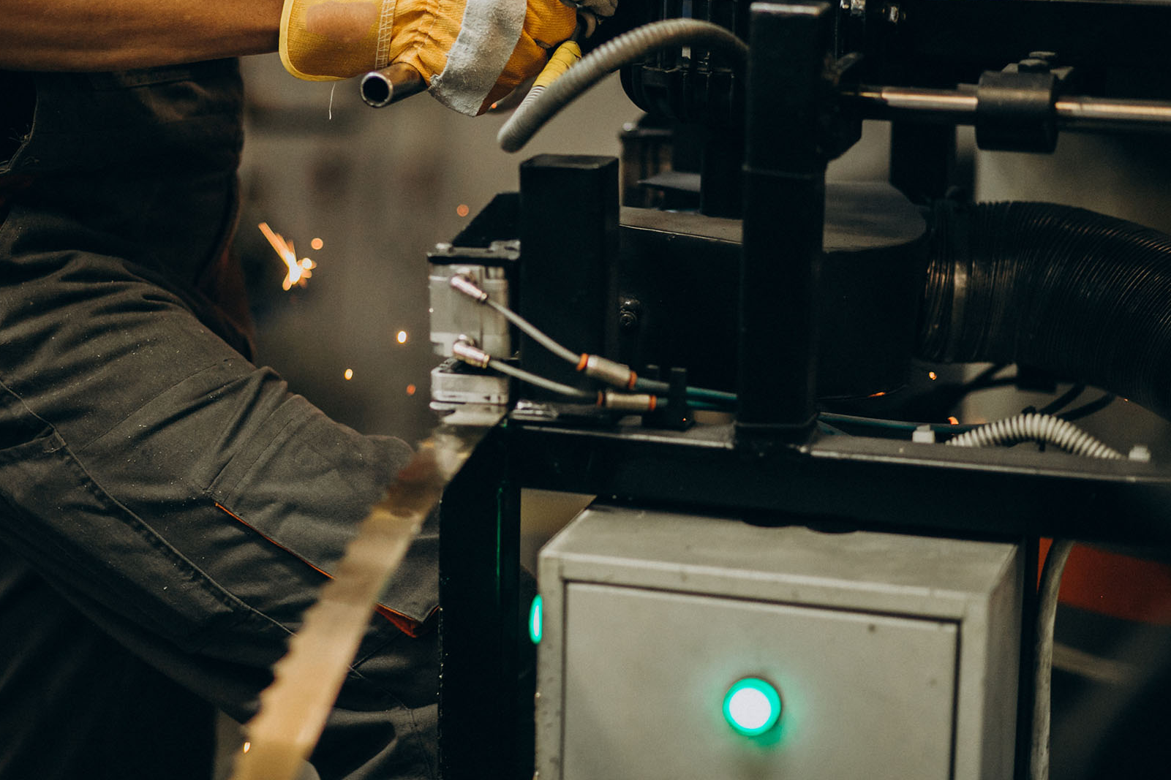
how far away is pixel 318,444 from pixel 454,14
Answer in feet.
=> ~1 foot
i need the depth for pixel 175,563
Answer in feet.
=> ~5 feet
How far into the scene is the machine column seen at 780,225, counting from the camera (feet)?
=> ~4 feet
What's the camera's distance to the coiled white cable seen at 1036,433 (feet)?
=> ~4 feet
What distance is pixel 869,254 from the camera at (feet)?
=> ~4 feet
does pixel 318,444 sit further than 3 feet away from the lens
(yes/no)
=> yes
